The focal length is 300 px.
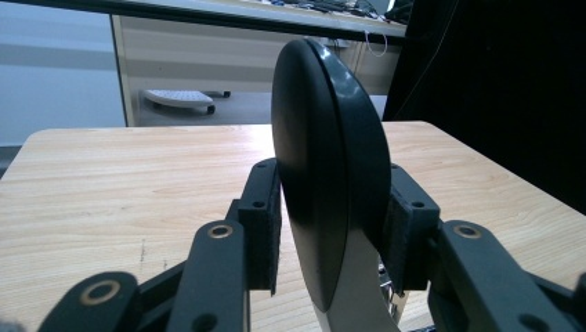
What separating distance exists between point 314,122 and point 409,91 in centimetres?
156.6

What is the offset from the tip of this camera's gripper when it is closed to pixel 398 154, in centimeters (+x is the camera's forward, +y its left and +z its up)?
(46.4, -19.2, 3.0)

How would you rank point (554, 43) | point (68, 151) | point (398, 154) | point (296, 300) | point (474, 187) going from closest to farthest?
1. point (296, 300)
2. point (68, 151)
3. point (474, 187)
4. point (398, 154)
5. point (554, 43)

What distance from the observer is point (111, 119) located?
133.4 cm

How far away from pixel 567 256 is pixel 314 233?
48.4 cm

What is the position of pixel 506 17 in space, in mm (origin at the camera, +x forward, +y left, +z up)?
(1235, -883, 617)

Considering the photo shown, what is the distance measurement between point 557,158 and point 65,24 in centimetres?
189.8

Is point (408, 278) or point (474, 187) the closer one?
point (408, 278)

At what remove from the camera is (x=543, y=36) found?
1.122 metres

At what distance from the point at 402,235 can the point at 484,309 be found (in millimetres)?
29

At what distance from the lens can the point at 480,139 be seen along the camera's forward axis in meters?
1.400

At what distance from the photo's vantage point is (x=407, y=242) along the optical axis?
0.077 meters

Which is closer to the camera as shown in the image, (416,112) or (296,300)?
(296,300)

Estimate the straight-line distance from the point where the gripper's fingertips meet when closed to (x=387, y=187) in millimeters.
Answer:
37

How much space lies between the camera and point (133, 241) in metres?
0.304

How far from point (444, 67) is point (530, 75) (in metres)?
0.335

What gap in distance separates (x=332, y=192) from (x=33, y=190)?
1.331ft

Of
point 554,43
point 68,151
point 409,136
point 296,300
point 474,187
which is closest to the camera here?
point 296,300

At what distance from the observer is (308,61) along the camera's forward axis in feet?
0.269

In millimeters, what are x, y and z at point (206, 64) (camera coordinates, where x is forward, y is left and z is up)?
(1430, 417, 486)

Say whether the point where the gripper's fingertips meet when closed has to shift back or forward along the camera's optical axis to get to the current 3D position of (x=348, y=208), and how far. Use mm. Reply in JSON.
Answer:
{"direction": "back", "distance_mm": 36}

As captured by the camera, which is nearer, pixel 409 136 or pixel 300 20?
pixel 409 136

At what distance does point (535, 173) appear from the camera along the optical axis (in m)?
1.196

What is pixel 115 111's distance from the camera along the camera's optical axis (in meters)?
1.322

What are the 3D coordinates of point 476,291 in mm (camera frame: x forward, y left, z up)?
(53, -32, -22)

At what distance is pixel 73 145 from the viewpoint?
42.7 centimetres

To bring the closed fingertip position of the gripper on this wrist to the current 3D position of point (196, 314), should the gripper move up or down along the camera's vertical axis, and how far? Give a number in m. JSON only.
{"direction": "down", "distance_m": 0.017}
